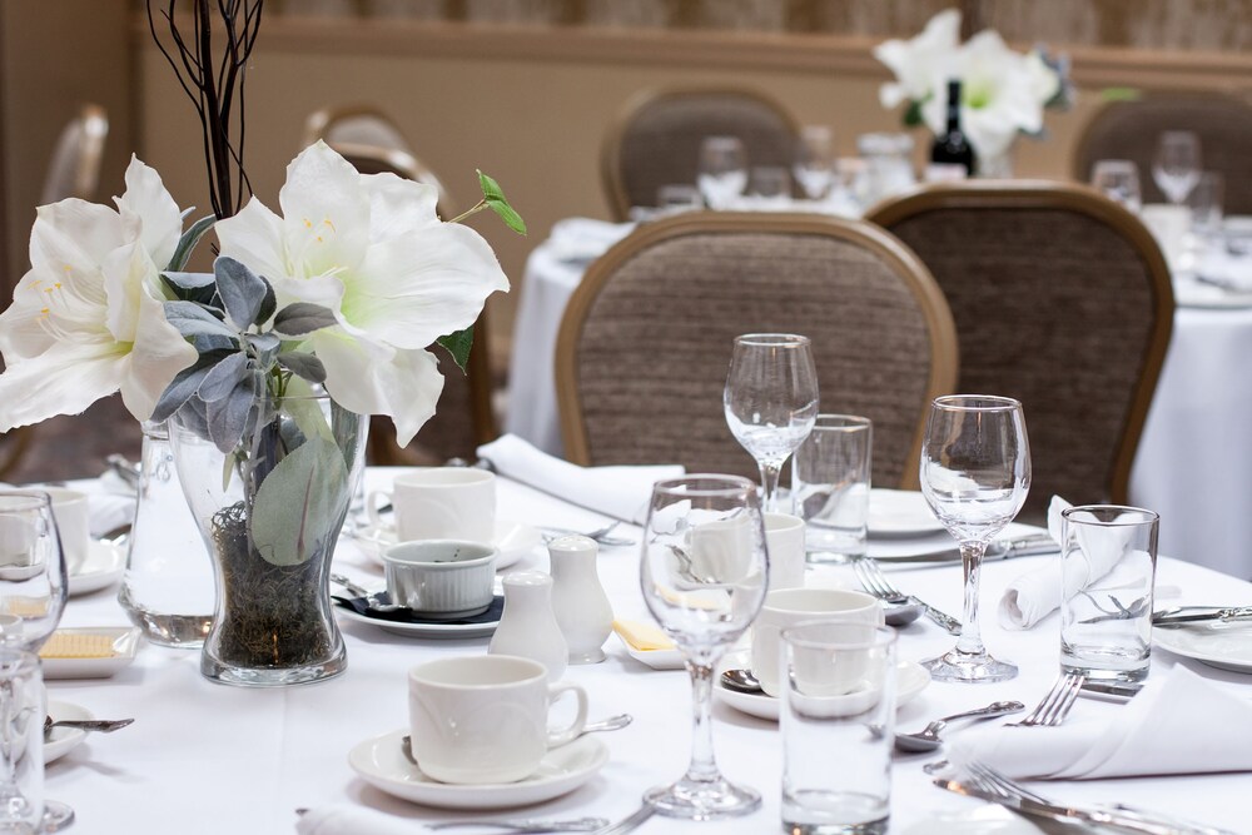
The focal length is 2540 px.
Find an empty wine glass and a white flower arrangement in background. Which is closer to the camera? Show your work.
Empty wine glass: at (702, 611), depth ≈ 141.7 cm
White flower arrangement in background: at (982, 79), depth ≈ 387.1 cm
Depths: 141.7 < 387.1
Answer: empty wine glass
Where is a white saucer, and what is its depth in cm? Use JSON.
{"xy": [476, 796], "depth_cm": 141.1}
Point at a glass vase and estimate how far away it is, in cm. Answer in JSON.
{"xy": [273, 535], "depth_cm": 159.2}
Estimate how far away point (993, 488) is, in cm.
169.7
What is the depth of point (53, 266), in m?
1.569
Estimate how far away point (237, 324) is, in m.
1.533
